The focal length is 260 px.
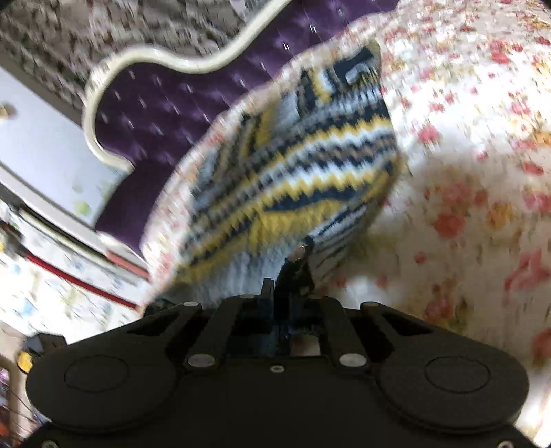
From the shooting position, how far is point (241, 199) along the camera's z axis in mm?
349

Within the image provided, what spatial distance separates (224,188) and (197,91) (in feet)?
1.769

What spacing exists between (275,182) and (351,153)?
9.1 cm

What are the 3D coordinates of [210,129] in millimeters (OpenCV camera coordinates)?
(-239, -340, 832)

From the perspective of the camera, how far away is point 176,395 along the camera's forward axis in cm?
4.3

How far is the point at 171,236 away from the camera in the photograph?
1.660 ft

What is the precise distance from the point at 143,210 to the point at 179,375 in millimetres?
859

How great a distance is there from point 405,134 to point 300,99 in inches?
7.85

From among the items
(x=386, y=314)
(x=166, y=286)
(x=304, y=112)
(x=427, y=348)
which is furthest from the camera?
(x=166, y=286)

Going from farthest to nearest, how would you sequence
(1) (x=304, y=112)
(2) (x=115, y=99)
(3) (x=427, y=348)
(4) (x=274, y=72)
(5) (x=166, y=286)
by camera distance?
(2) (x=115, y=99), (4) (x=274, y=72), (5) (x=166, y=286), (1) (x=304, y=112), (3) (x=427, y=348)

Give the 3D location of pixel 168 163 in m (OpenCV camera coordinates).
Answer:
(-0.410, -0.235, 0.876)

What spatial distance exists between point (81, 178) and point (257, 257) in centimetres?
101.3

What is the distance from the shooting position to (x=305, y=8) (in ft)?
1.536

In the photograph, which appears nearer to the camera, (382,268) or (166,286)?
(382,268)

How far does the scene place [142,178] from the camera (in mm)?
819

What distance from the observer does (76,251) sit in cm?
100.1

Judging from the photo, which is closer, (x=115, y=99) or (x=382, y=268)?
(x=382, y=268)

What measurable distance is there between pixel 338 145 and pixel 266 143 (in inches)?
5.80

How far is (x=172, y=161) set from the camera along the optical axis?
878mm

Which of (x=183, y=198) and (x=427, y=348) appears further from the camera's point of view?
(x=183, y=198)

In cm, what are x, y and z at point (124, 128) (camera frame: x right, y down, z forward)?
(-57.2, -36.3, 77.7)

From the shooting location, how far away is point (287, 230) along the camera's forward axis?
23.5cm

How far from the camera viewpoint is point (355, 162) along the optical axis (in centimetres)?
23.5
